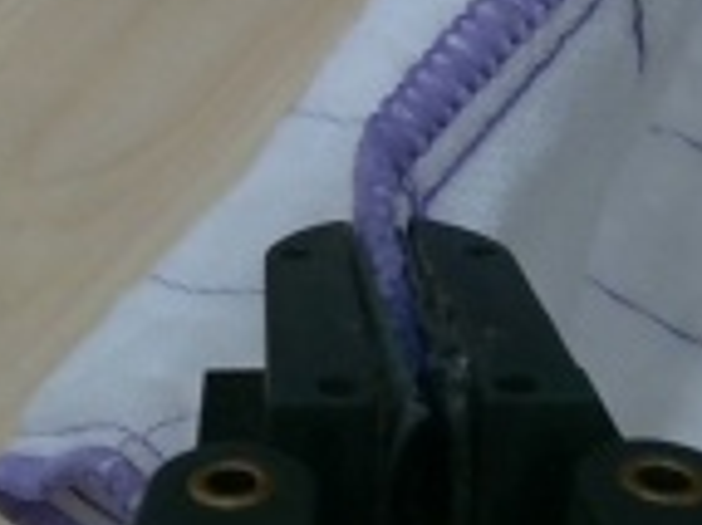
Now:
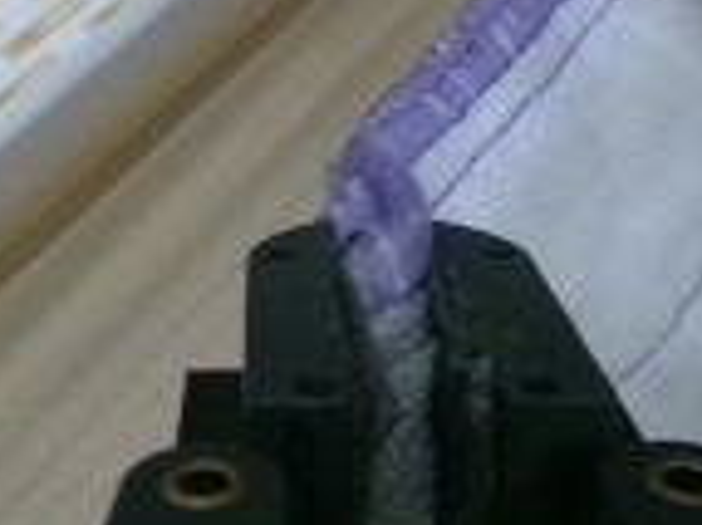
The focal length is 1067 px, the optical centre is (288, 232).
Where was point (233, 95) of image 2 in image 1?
out of view
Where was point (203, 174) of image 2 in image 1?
out of view
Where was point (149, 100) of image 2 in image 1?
out of view
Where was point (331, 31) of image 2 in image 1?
out of view
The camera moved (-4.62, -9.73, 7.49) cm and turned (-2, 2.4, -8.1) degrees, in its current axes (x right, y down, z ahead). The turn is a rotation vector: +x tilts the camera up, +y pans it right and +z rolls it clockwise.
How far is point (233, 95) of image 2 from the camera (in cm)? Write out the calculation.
In image 1: out of view, so can't triangulate
Depth ≈ 22.6 cm
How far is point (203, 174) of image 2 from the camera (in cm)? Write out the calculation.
In image 1: out of view, so can't triangulate
Depth ≈ 21.3 cm
